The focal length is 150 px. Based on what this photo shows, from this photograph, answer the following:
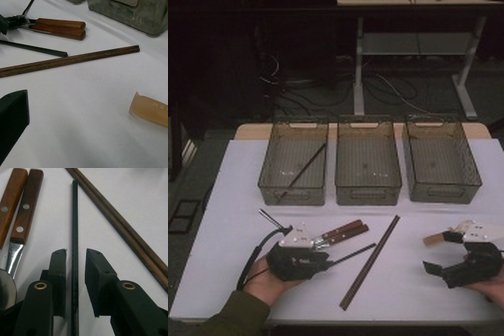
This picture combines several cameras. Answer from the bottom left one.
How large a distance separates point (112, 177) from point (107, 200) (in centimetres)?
5.6

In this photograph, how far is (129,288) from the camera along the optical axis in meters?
0.070

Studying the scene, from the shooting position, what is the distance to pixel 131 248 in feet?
0.503

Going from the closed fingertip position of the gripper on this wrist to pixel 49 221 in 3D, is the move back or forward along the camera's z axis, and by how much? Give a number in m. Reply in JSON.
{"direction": "forward", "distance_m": 0.032}

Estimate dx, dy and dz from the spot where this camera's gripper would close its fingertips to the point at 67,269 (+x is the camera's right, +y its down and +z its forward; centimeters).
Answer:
(-0.7, 0.7, 1.1)

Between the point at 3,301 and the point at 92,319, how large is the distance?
65 mm

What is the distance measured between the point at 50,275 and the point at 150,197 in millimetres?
183

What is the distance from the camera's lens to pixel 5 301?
7.4cm

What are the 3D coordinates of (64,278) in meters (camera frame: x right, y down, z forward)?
(-0.010, 0.014, 0.078)

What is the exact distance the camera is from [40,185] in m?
0.159

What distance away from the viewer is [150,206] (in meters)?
0.196

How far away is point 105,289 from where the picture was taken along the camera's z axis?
0.251ft

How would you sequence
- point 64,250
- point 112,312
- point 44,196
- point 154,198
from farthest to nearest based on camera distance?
point 154,198, point 44,196, point 64,250, point 112,312

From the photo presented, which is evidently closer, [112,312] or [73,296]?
[112,312]

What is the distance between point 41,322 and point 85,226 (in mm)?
118

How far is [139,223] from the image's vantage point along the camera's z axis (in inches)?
6.89

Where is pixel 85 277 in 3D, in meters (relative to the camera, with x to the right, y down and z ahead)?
(0.000, 0.019, 0.117)

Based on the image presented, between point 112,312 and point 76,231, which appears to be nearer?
point 112,312

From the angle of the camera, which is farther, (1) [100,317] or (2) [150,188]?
(2) [150,188]

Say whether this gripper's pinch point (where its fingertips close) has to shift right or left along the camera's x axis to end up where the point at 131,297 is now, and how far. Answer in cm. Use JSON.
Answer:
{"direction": "right", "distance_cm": 2.5}

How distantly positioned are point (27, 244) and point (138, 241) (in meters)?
0.104

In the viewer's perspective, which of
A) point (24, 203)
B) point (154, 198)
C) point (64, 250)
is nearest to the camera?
point (64, 250)

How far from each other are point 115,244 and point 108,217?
30 millimetres

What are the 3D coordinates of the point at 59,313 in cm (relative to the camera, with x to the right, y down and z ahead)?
(-1.3, 3.2, 7.7)

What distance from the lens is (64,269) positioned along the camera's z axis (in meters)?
0.078

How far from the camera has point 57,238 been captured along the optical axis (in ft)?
0.452

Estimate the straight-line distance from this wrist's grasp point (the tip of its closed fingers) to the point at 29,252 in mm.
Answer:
41
